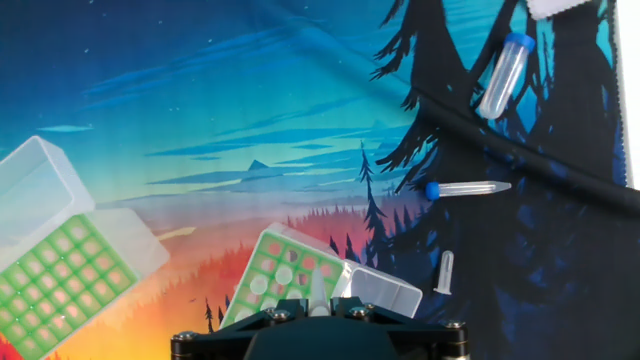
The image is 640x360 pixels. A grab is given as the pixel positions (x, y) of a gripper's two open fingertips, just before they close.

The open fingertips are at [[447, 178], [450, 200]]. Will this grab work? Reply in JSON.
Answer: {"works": true}

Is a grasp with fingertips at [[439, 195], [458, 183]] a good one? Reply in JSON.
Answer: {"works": false, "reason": "too_narrow"}

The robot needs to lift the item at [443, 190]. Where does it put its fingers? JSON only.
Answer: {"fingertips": [[448, 174], [451, 204]]}

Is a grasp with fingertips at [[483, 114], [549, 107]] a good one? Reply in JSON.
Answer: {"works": false, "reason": "off_balance"}

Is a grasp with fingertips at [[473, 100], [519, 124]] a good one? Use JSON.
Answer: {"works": false, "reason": "off_balance"}

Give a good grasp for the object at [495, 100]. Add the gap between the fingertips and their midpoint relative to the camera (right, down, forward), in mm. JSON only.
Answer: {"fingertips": [[484, 69], [519, 85]], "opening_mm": 49, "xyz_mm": [223, -137, 569]}

